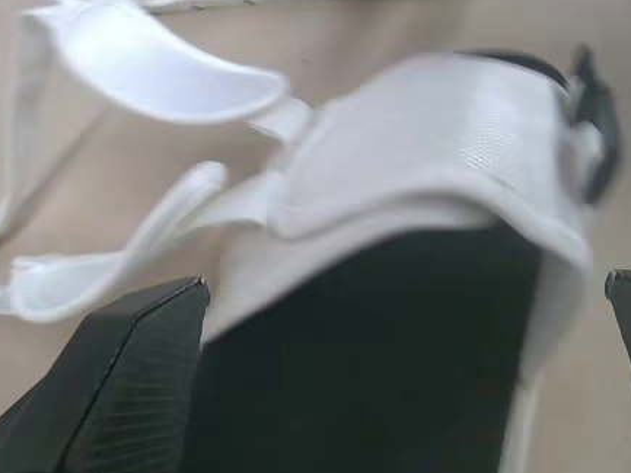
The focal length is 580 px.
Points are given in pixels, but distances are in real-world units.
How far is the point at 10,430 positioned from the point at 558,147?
13.8cm

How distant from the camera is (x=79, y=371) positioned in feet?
0.219

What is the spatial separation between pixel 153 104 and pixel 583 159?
0.445ft

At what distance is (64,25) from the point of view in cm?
20.2

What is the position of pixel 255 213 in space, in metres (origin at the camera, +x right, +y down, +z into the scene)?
(-0.016, -0.006, 0.162)

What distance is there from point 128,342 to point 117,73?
6.00 inches

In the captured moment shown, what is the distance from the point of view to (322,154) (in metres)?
0.164

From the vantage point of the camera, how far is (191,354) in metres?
0.093

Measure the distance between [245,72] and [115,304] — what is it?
13.7cm

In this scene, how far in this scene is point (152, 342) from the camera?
0.078 metres

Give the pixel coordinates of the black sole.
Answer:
(362, 406)

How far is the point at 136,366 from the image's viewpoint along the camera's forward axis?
7.2 cm

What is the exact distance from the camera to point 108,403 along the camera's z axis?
0.064 meters

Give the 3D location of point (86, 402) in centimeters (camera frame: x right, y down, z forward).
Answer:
(-2.4, 1.8, 6.2)

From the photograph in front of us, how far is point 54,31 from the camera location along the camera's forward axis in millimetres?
201
